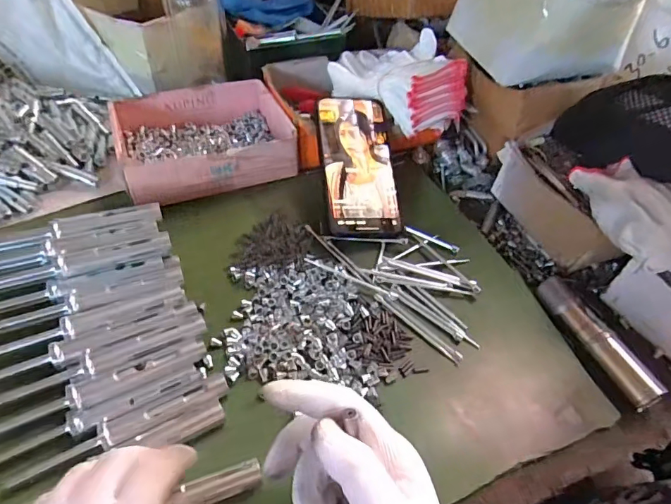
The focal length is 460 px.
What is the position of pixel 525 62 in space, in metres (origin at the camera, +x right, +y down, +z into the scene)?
(0.180, -0.180, 0.434)

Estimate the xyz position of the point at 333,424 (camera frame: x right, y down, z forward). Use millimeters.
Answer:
(-1, 89, 236)

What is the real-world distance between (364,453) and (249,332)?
0.551ft

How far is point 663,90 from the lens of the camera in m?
0.407

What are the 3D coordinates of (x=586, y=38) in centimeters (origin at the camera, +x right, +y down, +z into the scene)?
(23.5, -19.9, 42.7)

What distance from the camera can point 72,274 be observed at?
0.362 m

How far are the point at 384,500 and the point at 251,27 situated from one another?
571 mm

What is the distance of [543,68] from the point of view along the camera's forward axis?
17.37 inches

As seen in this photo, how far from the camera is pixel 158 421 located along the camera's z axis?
31.5 centimetres

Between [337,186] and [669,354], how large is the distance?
32.3 centimetres

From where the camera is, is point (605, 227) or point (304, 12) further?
point (304, 12)

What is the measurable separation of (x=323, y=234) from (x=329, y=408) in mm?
232

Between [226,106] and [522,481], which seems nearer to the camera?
[522,481]

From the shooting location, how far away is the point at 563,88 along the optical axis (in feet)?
1.483

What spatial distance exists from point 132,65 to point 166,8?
0.328 feet

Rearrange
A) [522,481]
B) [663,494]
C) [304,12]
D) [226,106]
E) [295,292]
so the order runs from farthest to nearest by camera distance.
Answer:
[304,12] > [226,106] > [663,494] > [295,292] > [522,481]

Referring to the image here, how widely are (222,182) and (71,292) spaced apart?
175 millimetres

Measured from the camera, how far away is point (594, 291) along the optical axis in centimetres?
43.0

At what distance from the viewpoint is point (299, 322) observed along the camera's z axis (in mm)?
381

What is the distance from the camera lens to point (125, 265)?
0.377 metres

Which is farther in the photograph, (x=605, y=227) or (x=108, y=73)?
(x=108, y=73)

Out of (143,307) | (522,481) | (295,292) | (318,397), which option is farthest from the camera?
(295,292)

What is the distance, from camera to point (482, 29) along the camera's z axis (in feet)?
1.523
